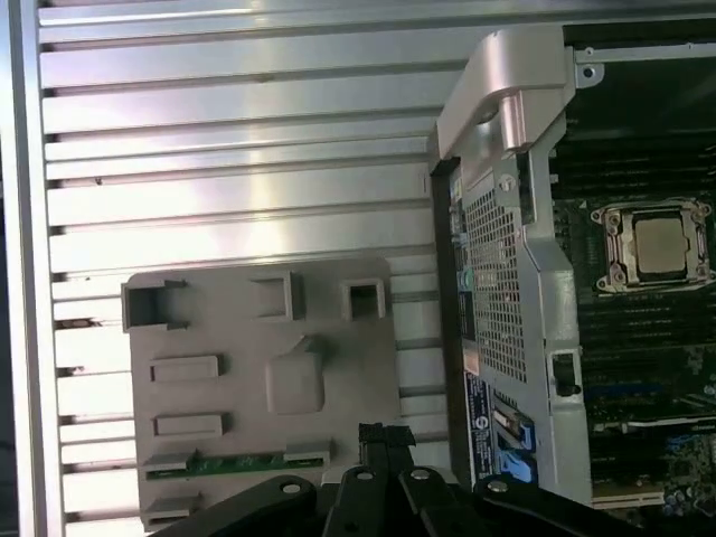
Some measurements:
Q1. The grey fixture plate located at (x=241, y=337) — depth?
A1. 0.363 meters

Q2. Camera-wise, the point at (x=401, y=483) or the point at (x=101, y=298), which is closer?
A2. the point at (x=401, y=483)

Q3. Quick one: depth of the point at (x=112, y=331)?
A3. 0.368 meters

